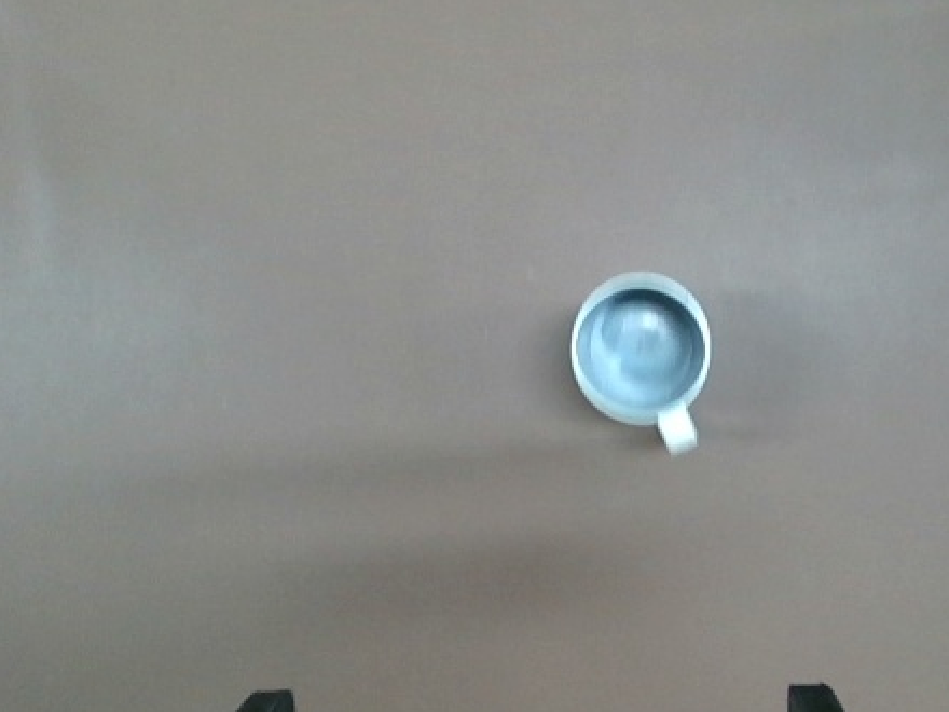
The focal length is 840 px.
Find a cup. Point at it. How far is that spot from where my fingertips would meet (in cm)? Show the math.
Where the fingertips would meet: at (545, 700), depth ≈ 16.4 cm
Cup: at (641, 333), depth ≈ 57.2 cm
Ahead = object depth - fingertip depth = 57.2 - 16.4 = 40.8 cm
Right of the fingertips ≈ 3.9 cm
Down from the fingertips ≈ -10.3 cm
Straight-line distance = √(ahead² + right² + down²) = √(40.8² + 3.9² + (-10.3)²) = 42.3 cm
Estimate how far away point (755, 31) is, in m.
0.557
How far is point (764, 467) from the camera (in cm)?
58.2
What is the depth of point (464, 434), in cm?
59.2
